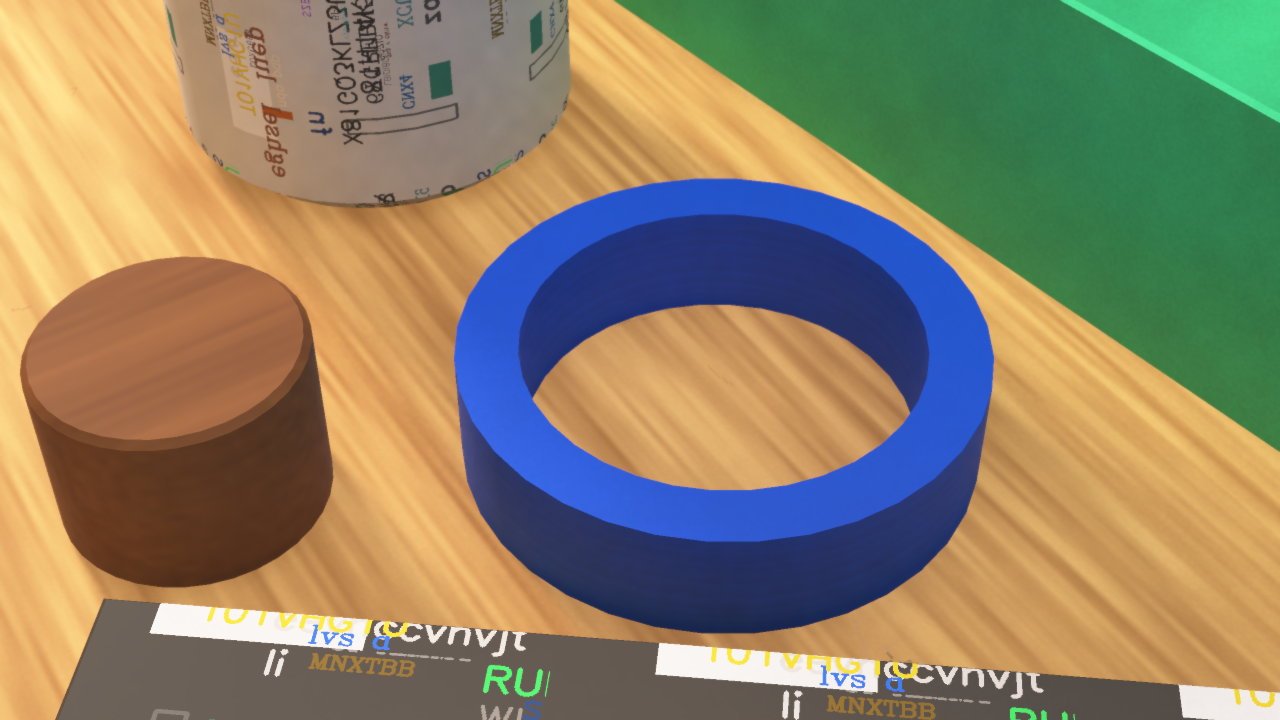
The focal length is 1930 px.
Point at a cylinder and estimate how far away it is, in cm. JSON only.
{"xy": [180, 420], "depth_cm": 32.3}
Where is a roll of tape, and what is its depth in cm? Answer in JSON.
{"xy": [722, 535], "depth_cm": 32.1}
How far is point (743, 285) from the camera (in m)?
0.397
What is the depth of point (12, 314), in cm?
39.9
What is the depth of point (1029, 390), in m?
0.382
